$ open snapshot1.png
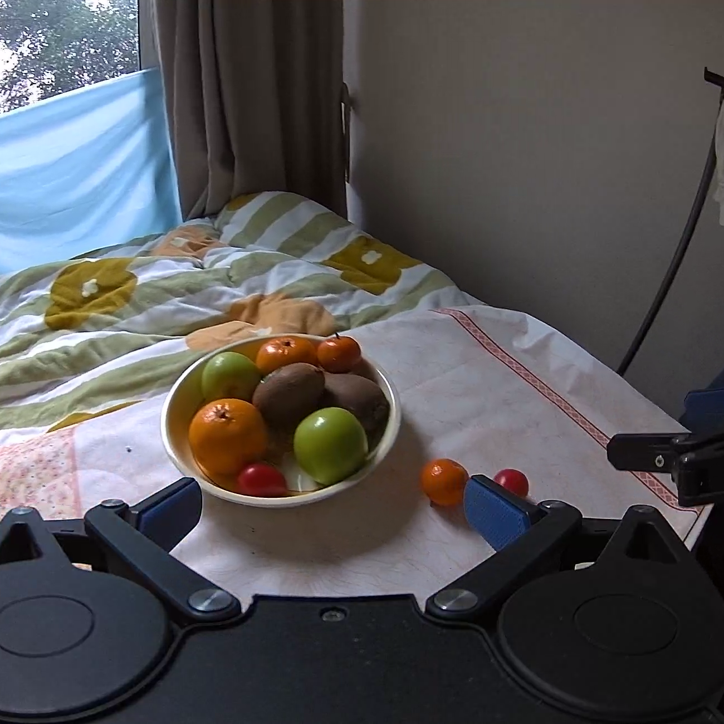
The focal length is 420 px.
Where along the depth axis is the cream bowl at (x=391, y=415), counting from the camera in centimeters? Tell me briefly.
In this image, the depth of the cream bowl at (x=391, y=415) is roughly 33.5 centimetres.
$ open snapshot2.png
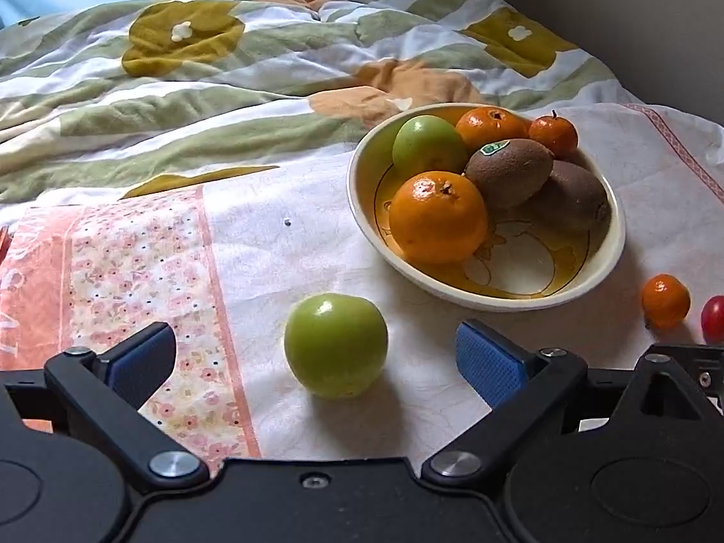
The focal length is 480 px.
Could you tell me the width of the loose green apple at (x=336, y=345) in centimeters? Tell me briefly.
To grasp the loose green apple at (x=336, y=345), the gripper must open about 5.3 centimetres.
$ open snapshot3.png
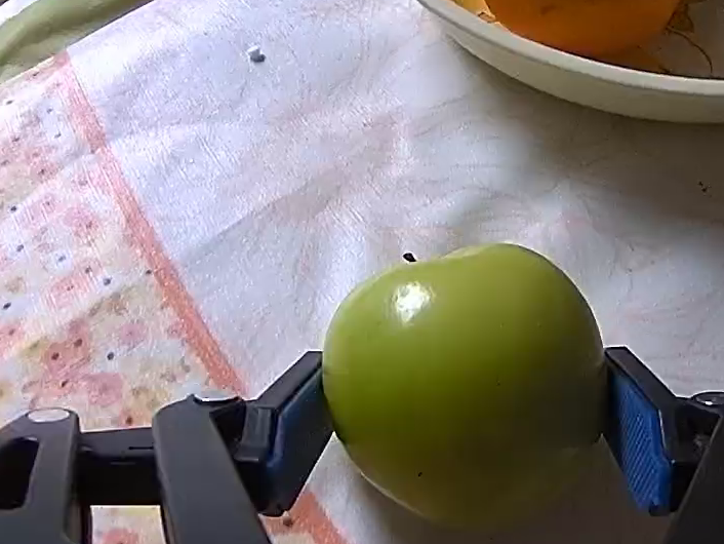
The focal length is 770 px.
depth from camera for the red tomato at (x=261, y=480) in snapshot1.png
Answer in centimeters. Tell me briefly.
In camera coordinates, the red tomato at (x=261, y=480) in snapshot1.png has a depth of 28.6 centimetres.
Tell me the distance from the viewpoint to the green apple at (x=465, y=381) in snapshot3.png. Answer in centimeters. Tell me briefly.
The green apple at (x=465, y=381) in snapshot3.png appears at a camera distance of 11.6 centimetres.
